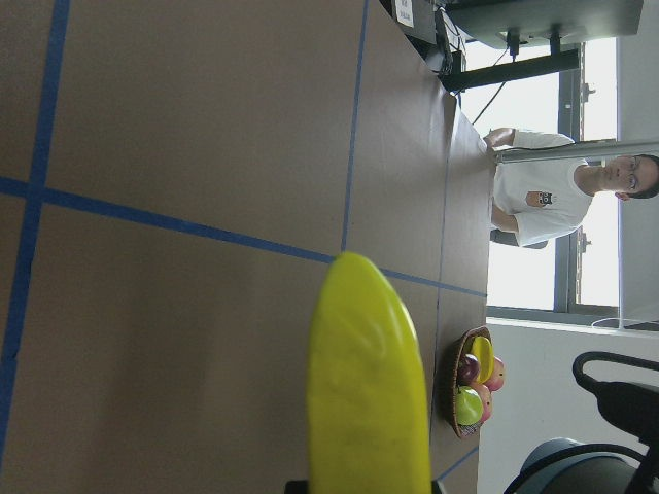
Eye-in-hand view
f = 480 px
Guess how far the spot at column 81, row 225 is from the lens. 33.1 centimetres.
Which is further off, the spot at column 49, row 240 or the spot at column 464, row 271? The spot at column 464, row 271.
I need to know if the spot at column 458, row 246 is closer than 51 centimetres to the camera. No.
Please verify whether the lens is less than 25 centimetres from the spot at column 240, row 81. No.
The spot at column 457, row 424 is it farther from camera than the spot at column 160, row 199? Yes.
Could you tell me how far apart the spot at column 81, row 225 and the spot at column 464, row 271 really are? 93.2 centimetres.
